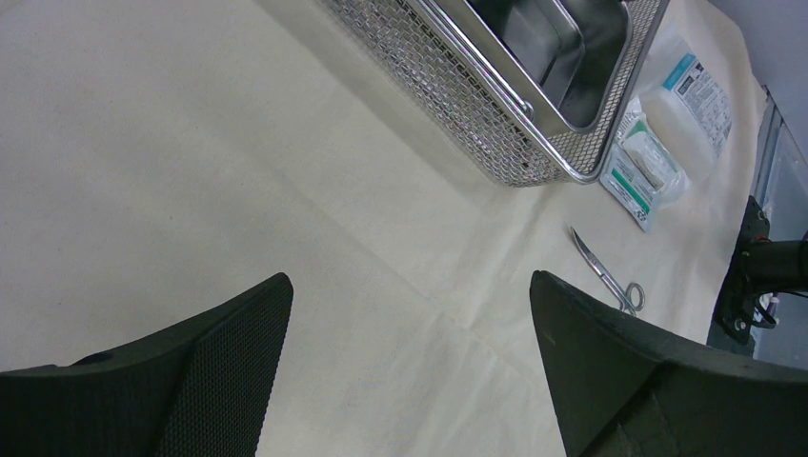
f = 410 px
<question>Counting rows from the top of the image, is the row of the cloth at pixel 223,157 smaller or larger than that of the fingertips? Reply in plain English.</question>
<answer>The row number is smaller for the cloth at pixel 223,157.</answer>
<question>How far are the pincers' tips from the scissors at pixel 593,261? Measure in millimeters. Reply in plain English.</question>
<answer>From the fingertips, the distance to the scissors at pixel 593,261 comes to 282 millimetres.</answer>
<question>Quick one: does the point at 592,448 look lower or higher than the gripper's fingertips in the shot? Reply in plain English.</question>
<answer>In the shot, the point at 592,448 appears lower than the gripper's fingertips.</answer>
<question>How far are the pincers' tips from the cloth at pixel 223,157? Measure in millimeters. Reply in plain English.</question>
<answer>From the fingertips, the distance to the cloth at pixel 223,157 comes to 136 millimetres.</answer>
